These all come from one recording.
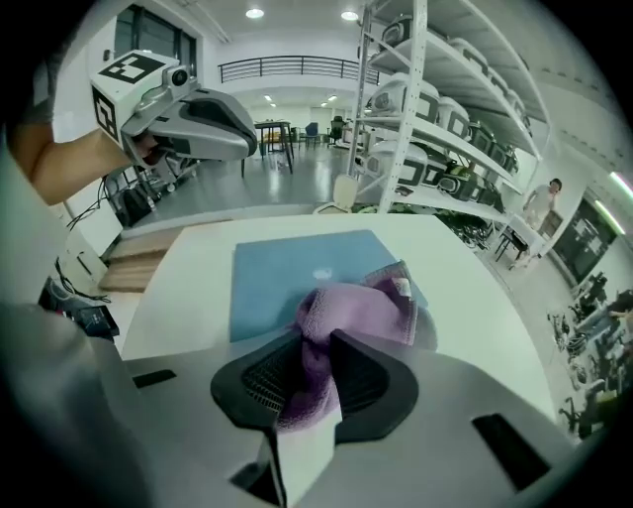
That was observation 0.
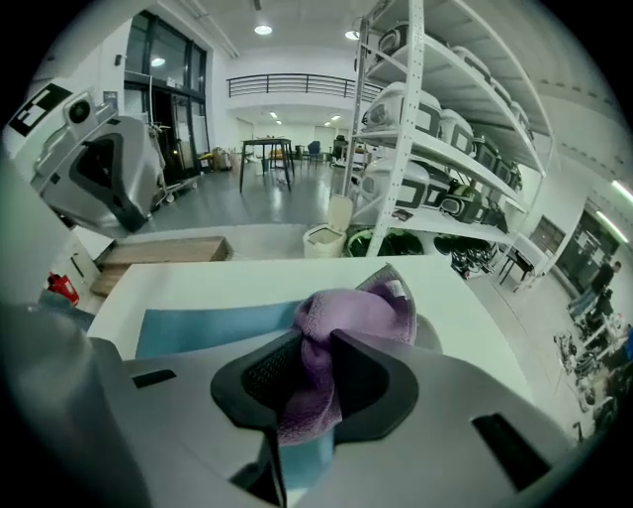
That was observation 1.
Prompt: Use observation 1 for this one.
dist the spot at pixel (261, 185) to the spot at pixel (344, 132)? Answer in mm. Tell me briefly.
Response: That's roughly 4879 mm.

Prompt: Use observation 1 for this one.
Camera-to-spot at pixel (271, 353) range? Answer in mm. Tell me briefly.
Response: 71 mm or so.

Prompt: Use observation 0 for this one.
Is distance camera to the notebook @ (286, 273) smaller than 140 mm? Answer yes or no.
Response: no

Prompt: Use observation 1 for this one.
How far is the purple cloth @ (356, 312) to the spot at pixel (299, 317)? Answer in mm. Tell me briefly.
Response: ~45 mm

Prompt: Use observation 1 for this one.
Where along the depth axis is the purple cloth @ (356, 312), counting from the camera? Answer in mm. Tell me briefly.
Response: Maybe 111 mm.

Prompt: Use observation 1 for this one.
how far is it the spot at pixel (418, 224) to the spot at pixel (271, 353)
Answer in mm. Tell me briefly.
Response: Around 817 mm.

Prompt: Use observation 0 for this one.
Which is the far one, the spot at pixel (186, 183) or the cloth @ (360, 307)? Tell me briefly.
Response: Looks like the spot at pixel (186, 183).

